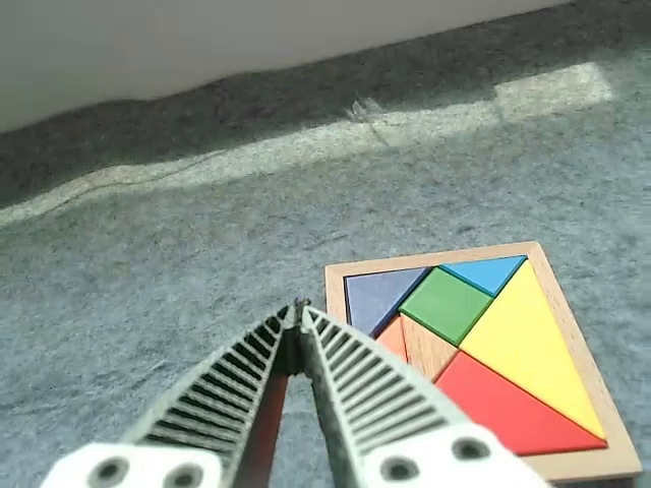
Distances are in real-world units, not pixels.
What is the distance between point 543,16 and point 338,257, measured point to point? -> 34.3 centimetres
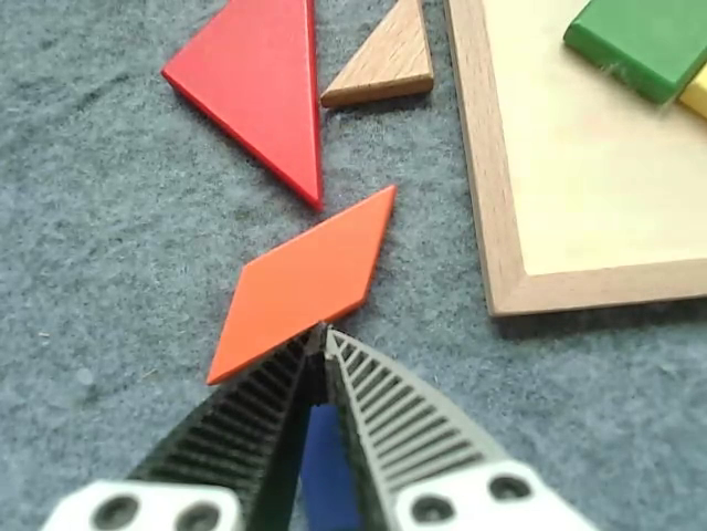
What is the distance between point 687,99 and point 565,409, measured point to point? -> 9.4 centimetres
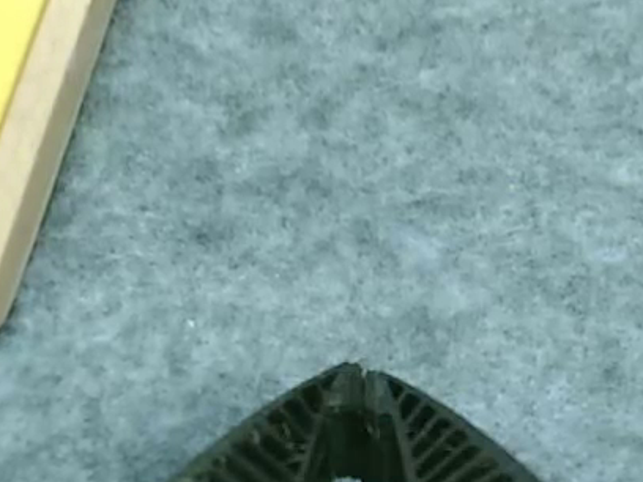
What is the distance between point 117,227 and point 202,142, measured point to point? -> 2.5 centimetres
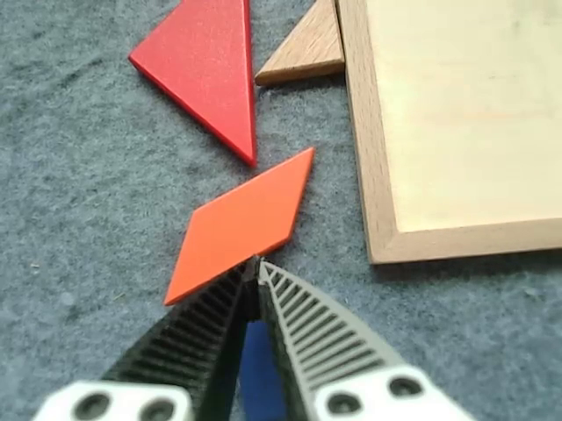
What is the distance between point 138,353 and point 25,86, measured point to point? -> 13.7 centimetres
